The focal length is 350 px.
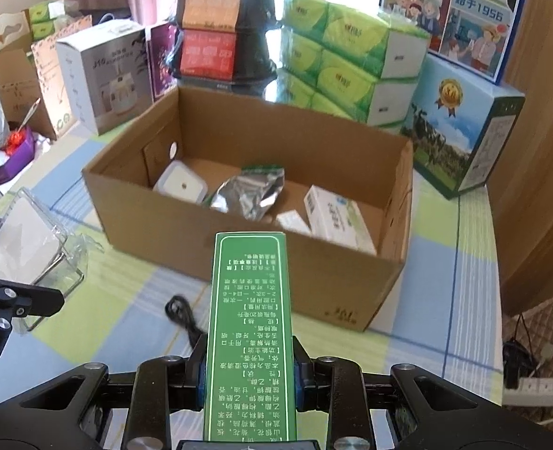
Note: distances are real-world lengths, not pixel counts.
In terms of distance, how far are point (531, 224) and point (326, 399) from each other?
34.20 inches

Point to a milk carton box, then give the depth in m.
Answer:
[466,131], 0.473 m

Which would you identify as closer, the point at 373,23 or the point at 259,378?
the point at 259,378

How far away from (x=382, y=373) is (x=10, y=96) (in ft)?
4.71

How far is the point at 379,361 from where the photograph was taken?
14.07 inches

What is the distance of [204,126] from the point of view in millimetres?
513

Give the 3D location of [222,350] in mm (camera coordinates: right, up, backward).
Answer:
(-17, -39, -105)

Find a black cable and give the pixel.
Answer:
[183, 315]

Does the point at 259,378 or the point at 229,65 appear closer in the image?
the point at 259,378

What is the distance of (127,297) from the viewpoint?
0.38m

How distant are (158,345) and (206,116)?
327 millimetres

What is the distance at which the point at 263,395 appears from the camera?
0.312 feet

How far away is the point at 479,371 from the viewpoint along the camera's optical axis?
351mm

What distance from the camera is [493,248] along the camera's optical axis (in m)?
0.49

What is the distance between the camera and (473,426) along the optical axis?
0.06 meters

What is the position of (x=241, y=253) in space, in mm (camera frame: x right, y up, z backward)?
(-13, -11, -132)

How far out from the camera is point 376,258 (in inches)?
11.28

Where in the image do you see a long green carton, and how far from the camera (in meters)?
[249,334], 0.109 meters

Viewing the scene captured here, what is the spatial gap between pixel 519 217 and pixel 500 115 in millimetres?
384

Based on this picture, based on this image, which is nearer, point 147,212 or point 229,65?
point 147,212
